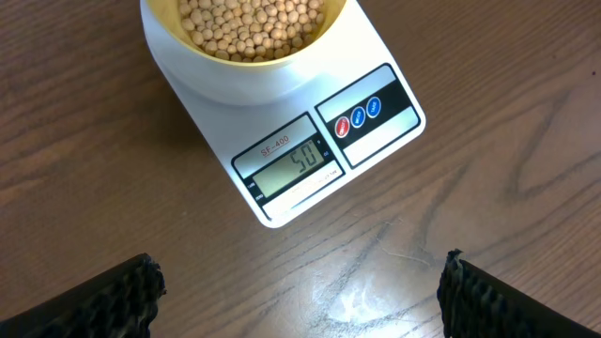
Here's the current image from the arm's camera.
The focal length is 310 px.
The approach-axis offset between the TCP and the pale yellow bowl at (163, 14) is 11.2 centimeters.
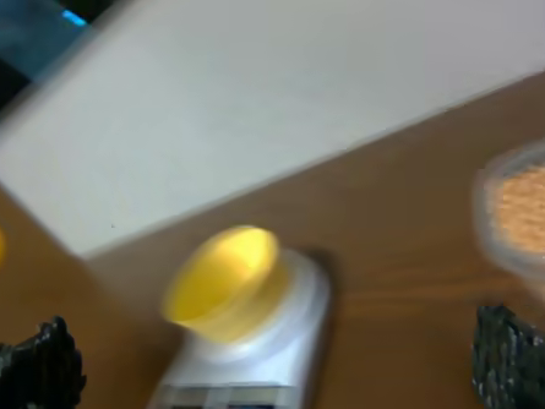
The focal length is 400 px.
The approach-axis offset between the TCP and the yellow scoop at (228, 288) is 27.5 centimeters.
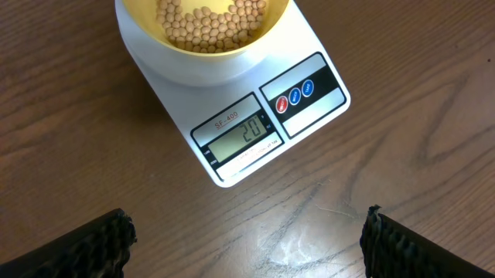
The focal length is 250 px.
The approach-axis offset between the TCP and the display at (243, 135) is 13.3 centimeters.
